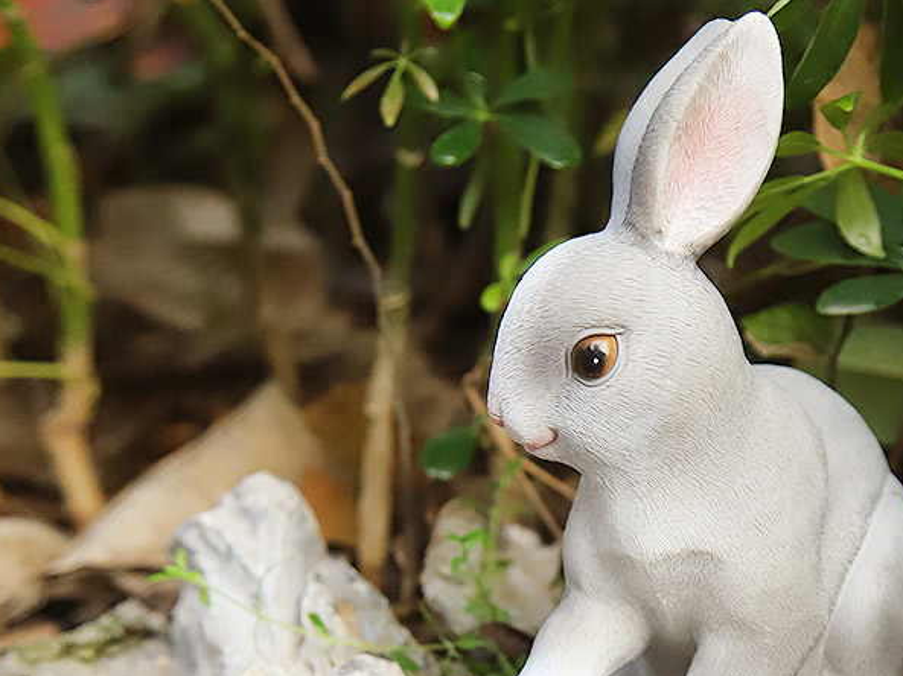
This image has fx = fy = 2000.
Operator: Is the small white rabbit figurine @ x=701, y=471 or is the dry brown leaf @ x=198, y=483 the farther one from the camera?
Robot: The dry brown leaf sits farther back.
